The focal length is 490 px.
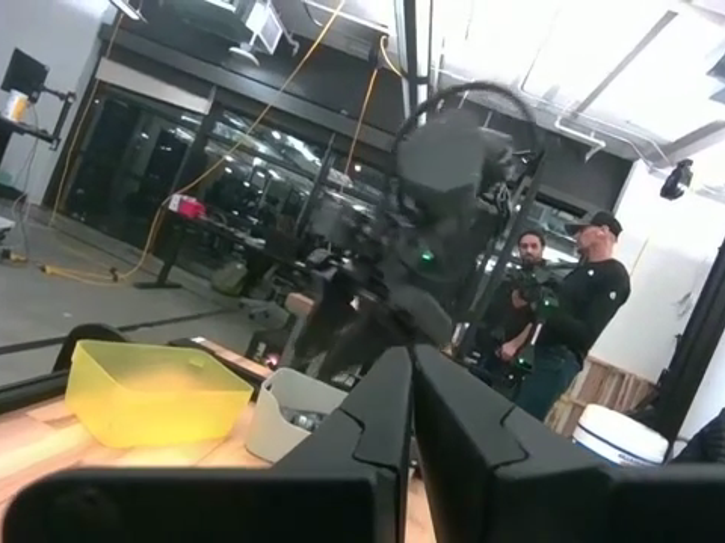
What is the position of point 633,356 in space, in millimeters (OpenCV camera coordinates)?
(2374, 748, 4207)

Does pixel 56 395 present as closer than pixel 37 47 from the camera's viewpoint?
Yes

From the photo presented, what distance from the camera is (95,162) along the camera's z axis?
5.038 m

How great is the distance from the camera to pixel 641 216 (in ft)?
14.075

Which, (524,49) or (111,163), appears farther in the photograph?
(111,163)

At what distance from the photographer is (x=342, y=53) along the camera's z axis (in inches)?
187.85

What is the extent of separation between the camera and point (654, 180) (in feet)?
14.067

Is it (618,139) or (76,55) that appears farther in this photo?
(76,55)

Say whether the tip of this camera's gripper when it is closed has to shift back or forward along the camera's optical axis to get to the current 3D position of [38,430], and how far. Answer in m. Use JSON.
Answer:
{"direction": "forward", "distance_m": 0.373}

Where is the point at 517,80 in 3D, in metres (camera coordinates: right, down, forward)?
(1.337, -1.648, 4.195)

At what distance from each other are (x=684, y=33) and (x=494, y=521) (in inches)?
151.33

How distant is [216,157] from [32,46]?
1.801 meters

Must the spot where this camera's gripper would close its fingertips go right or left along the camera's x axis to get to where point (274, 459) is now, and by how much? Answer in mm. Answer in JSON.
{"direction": "left", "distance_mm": 122}

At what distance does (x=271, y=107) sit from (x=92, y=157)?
1932 millimetres

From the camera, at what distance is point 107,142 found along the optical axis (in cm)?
502.6

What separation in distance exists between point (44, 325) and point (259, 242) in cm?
212.9

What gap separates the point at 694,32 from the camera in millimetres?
2940

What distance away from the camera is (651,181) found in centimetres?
429.5

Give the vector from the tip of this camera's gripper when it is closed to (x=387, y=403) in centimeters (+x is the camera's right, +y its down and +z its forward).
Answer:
(-0.8, 0.1, -3.3)

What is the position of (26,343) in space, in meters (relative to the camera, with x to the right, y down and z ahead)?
(-1.810, 0.387, 2.635)

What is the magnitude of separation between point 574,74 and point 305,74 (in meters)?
2.475

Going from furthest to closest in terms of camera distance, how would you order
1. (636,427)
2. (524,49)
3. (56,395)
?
(524,49) → (636,427) → (56,395)

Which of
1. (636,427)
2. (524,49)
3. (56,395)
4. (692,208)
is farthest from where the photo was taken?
(692,208)

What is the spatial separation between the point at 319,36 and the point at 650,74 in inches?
115.12

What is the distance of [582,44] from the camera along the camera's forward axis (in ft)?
11.330

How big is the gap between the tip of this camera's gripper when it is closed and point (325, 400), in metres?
0.650

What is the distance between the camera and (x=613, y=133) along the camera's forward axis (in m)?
4.223
